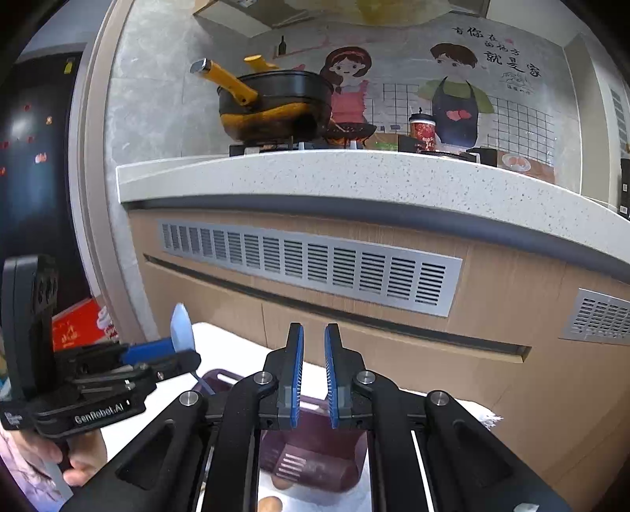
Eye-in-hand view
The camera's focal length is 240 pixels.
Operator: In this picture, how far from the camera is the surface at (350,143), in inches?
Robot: About 30.1 inches.
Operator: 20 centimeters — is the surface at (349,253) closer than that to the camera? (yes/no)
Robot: no
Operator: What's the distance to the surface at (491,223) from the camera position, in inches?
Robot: I'd say 8.4 inches.
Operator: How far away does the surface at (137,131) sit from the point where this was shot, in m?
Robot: The camera is 0.492 meters from the surface at (137,131).
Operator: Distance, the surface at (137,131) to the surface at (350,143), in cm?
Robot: roughly 70.6 centimeters
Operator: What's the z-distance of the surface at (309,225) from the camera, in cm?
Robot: That's 31.4 centimeters.
